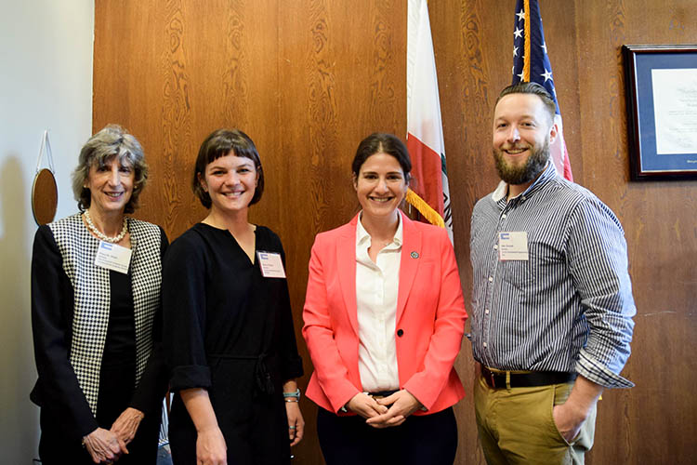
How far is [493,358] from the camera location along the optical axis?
5.23 feet

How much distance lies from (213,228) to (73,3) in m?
1.77

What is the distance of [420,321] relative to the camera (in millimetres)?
1618

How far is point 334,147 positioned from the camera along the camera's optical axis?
8.69 feet

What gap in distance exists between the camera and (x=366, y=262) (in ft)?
5.52

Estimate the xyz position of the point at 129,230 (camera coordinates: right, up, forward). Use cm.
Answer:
(-86, 1, 186)

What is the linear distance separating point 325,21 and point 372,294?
5.75 feet

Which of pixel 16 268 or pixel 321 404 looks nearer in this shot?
pixel 321 404

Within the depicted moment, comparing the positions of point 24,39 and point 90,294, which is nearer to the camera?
point 90,294

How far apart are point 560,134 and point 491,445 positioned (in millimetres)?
1481

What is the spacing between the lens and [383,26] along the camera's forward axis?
2668mm

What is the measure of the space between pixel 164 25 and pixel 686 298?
3244 millimetres

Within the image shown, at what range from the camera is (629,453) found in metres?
2.53

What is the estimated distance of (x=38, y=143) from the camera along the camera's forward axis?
84.7 inches

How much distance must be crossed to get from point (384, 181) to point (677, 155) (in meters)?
1.90

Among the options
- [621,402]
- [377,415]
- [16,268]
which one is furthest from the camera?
[621,402]

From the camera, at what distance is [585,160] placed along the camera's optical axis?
262 centimetres

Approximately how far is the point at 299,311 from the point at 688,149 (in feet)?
7.52

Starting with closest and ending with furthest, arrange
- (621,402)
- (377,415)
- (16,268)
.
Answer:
1. (377,415)
2. (16,268)
3. (621,402)

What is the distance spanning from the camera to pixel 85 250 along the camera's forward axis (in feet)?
5.58

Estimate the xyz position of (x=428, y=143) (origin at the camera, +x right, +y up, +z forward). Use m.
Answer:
(0.41, 0.46, 2.44)

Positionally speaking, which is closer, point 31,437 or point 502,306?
point 502,306

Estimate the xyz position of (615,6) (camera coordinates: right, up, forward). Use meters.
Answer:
(1.49, 1.25, 2.64)
